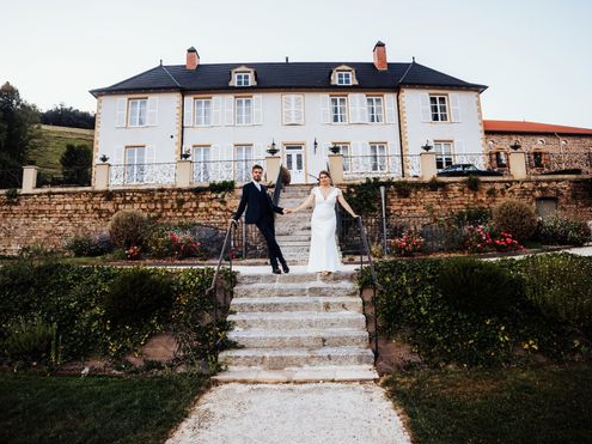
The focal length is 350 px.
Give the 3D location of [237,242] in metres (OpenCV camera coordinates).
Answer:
(-1.71, 0.57, 10.10)

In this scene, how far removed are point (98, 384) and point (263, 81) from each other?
21856mm

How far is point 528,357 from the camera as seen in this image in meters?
4.46

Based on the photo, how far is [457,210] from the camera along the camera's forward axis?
14.4 meters

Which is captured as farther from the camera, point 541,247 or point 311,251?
point 541,247

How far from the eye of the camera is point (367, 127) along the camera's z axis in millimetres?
22019

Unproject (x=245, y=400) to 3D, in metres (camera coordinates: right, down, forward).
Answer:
(-0.53, 1.86, 3.78)

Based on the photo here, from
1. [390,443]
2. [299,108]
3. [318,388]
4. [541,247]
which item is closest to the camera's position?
[390,443]

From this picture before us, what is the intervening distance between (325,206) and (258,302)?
2.00 meters

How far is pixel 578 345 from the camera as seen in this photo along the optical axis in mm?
4604

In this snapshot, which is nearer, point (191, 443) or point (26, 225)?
point (191, 443)

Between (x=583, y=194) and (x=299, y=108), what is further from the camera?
(x=299, y=108)

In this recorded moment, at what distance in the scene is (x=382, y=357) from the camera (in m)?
4.63

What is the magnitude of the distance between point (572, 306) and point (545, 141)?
33.0m

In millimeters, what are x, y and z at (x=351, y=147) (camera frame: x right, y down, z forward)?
(3443, -4710, 21843)

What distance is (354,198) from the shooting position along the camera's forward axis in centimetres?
1360

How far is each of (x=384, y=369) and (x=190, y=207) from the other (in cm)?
1136

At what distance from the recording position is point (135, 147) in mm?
20777

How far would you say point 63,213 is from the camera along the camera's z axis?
1447cm

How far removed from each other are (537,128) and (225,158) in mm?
28738

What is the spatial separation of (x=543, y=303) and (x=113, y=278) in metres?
6.36

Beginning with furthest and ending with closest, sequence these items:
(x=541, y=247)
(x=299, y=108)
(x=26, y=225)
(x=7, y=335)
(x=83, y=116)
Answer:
(x=83, y=116) > (x=299, y=108) > (x=26, y=225) > (x=541, y=247) > (x=7, y=335)

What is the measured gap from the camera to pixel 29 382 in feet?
13.1
